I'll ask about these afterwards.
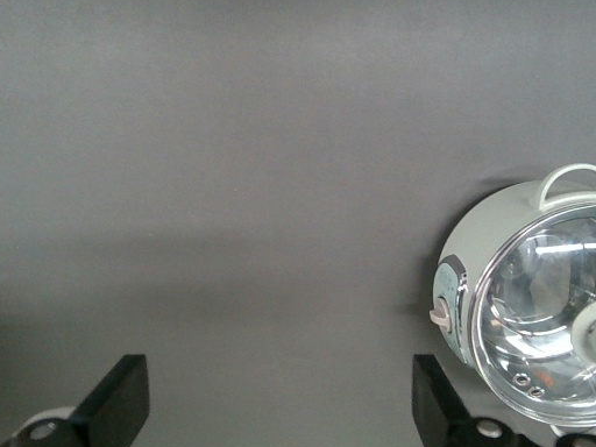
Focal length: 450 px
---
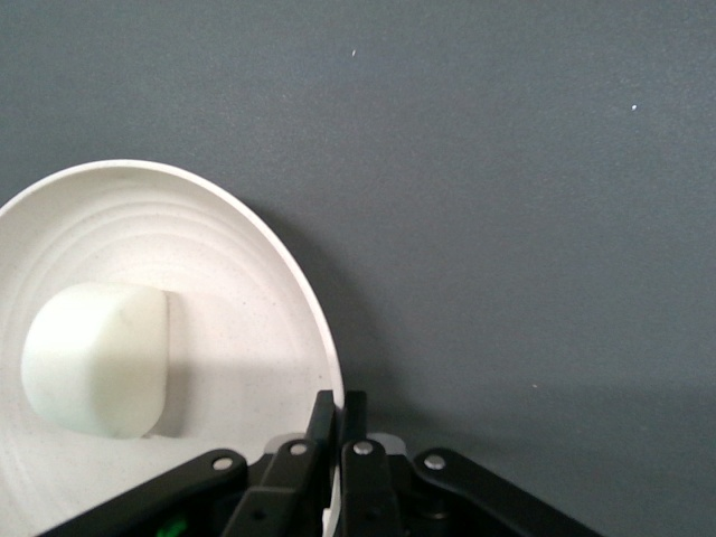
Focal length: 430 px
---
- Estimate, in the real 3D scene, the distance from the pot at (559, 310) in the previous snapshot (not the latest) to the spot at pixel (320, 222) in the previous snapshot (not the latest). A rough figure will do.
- Roughly 31 centimeters.
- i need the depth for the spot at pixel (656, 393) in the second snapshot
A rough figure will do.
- Roughly 15 centimeters.
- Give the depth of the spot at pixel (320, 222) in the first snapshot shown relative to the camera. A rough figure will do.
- Roughly 56 centimeters.
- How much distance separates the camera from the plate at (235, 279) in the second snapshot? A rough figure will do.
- Roughly 17 centimeters.
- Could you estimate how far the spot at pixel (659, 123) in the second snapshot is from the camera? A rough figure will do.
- Roughly 15 centimeters.
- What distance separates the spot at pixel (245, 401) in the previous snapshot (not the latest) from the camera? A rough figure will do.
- Roughly 62 centimeters.
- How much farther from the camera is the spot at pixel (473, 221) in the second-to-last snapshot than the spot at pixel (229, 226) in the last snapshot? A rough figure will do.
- 35 centimeters.
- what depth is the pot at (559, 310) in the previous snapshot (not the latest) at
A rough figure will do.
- Roughly 55 centimeters.
